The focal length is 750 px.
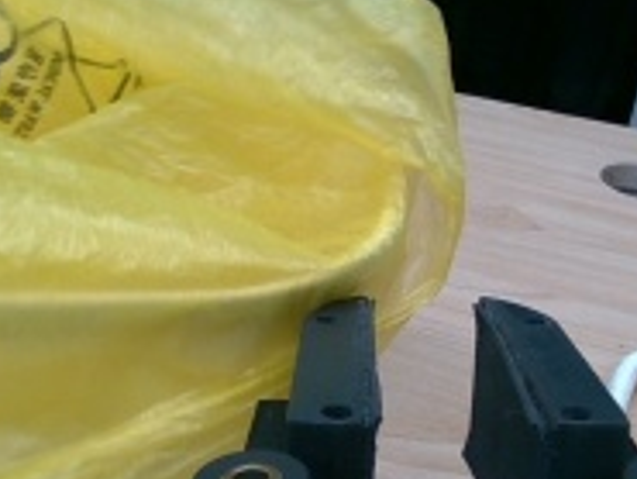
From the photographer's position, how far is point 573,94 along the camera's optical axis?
2.014m

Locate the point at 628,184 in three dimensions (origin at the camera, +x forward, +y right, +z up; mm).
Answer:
(447, 187, 33)

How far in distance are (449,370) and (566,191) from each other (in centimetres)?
18.7

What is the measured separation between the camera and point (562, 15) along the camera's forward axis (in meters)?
1.969

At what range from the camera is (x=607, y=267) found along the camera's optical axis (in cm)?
36.8

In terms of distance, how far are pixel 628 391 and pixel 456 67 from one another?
2.051 metres

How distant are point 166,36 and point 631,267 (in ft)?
0.930

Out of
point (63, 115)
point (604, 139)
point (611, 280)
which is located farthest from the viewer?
point (604, 139)

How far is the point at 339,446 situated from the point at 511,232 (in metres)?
0.339

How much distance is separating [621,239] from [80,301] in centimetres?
34.2

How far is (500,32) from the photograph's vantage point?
210.9 centimetres

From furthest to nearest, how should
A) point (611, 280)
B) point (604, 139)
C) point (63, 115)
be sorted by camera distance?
point (604, 139) > point (611, 280) > point (63, 115)

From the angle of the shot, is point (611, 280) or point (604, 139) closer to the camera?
point (611, 280)

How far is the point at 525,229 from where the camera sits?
15.68 inches

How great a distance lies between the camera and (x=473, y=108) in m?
0.544

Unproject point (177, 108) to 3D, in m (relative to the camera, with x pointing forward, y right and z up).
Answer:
(0.163, -0.030, 0.027)

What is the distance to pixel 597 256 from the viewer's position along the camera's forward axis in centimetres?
37.7

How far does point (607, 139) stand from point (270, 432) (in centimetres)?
48.0

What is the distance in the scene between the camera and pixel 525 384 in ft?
0.269

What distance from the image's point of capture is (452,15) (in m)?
2.158

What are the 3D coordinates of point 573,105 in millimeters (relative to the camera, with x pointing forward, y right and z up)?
(2022, 689, 360)
